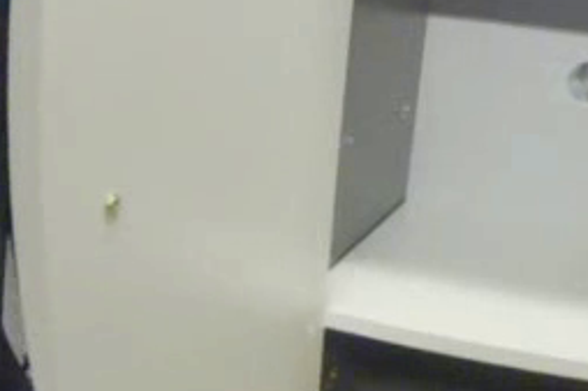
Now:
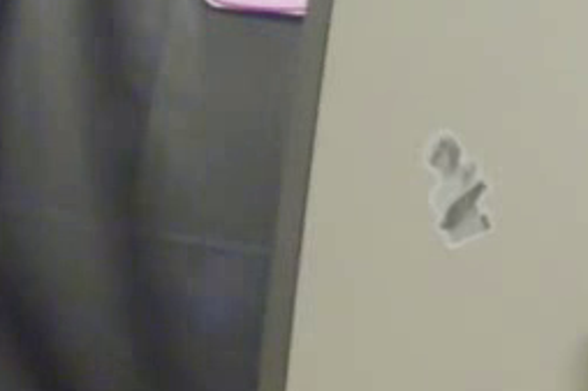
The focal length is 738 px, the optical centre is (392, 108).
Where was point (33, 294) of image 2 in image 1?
hidden
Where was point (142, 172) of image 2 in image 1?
out of view
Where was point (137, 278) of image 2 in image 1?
hidden
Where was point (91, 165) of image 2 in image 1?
out of view
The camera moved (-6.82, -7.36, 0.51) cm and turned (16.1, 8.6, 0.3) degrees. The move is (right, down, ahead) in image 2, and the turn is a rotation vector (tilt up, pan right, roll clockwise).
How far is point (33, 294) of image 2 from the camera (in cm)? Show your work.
In image 1: hidden, so can't triangulate
Depth ≈ 96.6 cm
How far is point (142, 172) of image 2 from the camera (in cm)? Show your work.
In image 1: out of view, so can't triangulate
Depth ≈ 103.0 cm
